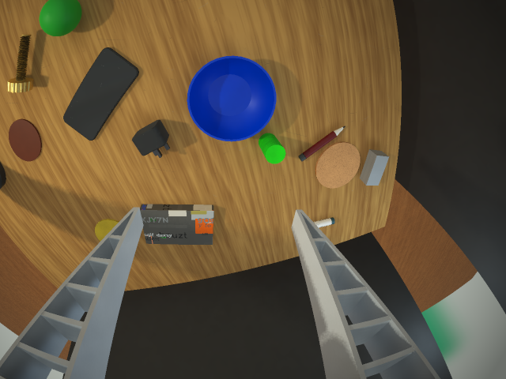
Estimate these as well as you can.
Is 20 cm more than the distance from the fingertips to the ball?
No.
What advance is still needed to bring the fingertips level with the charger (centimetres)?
Approx. 21.3 cm.
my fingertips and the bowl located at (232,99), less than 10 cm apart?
No.
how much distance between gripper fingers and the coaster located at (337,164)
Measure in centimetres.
Approx. 36.9 cm.
